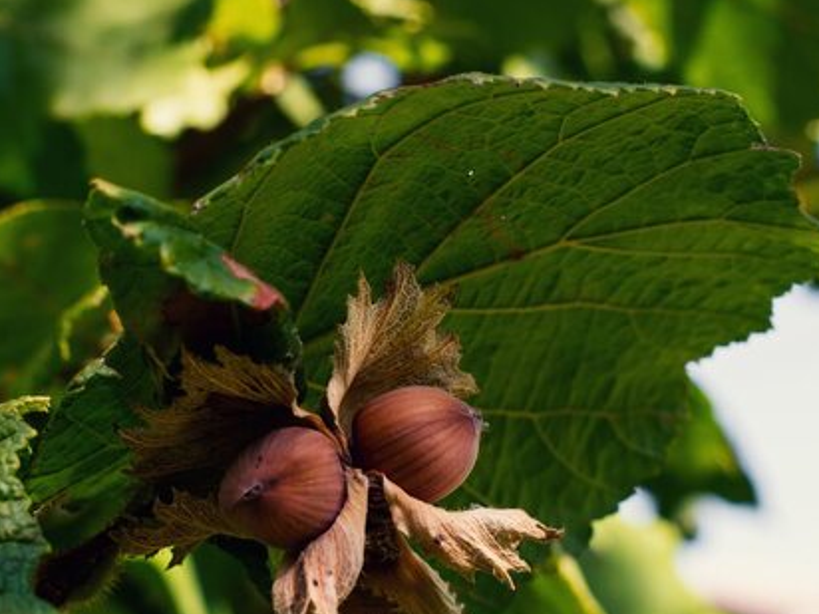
distance from camera to the point at x=519, y=450: 39.7 cm
distance from camera to the overlapping leaf at x=543, y=257: 37.2 cm
distance from camera to the hazelnut husk ruff: 32.0 cm
distance from camera to the hazelnut at x=285, y=487: 31.5 cm
distance from camera to the point at x=662, y=265: 37.3 cm
distance from camera to the point at x=694, y=189: 35.8 cm
depth of the point at x=207, y=344: 33.1 cm
